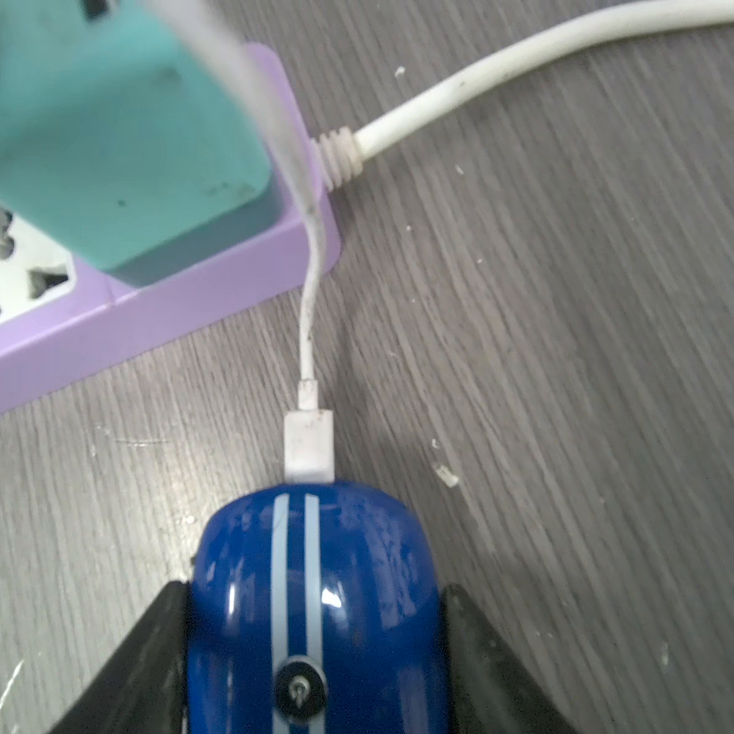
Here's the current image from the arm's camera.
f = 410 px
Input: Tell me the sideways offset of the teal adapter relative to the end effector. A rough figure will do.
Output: 34 mm to the left
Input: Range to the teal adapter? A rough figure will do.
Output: 58 mm
